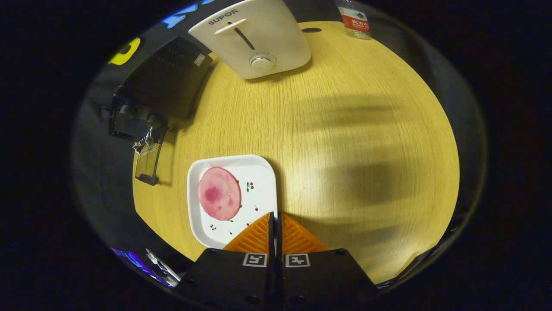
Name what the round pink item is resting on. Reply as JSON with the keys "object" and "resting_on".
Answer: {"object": "round pink item", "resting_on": "white plate"}
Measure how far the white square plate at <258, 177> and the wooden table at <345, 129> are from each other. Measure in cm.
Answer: 11.5cm.
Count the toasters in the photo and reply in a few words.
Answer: one toaster
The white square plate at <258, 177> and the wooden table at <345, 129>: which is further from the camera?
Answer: The white square plate.
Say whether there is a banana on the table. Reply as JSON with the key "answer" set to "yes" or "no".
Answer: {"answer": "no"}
